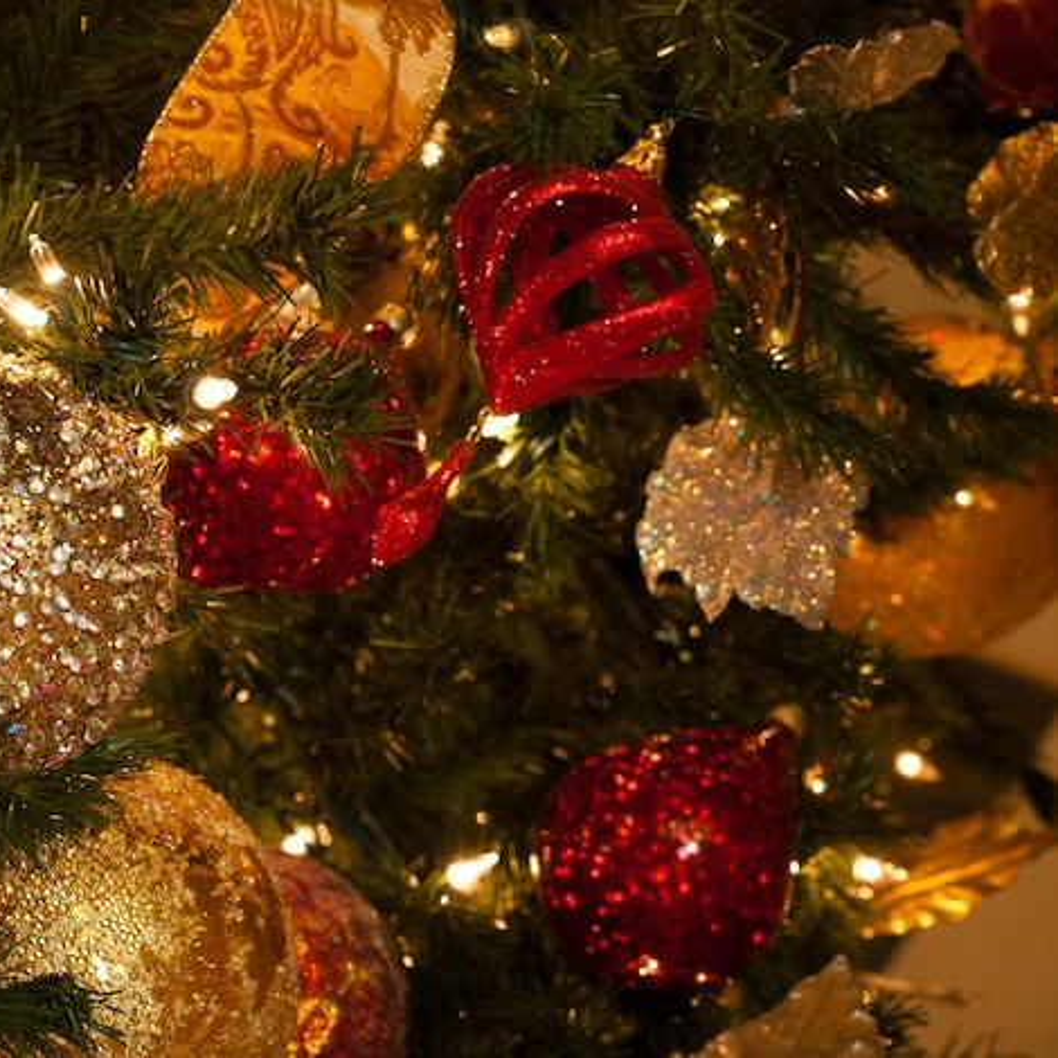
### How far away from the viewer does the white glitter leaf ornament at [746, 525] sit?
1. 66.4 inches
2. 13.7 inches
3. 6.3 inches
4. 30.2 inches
4

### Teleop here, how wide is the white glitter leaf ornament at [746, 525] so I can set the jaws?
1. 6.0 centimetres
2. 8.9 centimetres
1

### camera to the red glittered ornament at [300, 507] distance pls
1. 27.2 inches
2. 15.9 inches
1

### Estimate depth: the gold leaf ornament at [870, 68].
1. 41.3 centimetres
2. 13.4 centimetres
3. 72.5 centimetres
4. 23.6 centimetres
3

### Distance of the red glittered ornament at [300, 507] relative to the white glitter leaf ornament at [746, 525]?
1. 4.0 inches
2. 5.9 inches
2

